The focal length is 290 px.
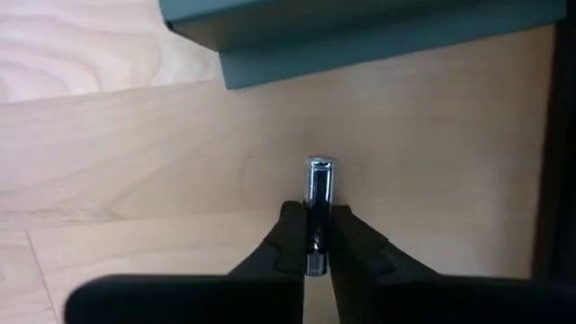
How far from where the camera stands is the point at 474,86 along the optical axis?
89 millimetres

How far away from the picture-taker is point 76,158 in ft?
0.31

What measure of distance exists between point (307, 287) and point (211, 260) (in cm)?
3.6

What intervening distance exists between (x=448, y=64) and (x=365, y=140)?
33 mm

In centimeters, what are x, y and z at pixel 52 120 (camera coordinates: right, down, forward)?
(-7.6, -1.4, 9.2)

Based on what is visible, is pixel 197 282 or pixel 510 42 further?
pixel 510 42

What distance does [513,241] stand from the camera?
10.2 cm

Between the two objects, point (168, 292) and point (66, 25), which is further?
point (66, 25)

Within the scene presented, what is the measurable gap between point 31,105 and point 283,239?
9.0 centimetres

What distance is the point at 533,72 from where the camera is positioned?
0.09 metres

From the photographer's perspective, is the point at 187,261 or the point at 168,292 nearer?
the point at 168,292

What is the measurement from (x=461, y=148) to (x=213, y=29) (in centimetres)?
8.2

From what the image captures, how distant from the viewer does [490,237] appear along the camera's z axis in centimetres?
10.2

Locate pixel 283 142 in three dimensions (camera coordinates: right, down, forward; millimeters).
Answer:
(-2, -7, 94)

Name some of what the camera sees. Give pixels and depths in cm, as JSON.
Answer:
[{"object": "silvery battery", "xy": [319, 184], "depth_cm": 9.2}]

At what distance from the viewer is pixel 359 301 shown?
0.07 metres

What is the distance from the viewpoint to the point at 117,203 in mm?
99

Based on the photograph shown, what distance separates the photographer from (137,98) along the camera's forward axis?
9.0cm
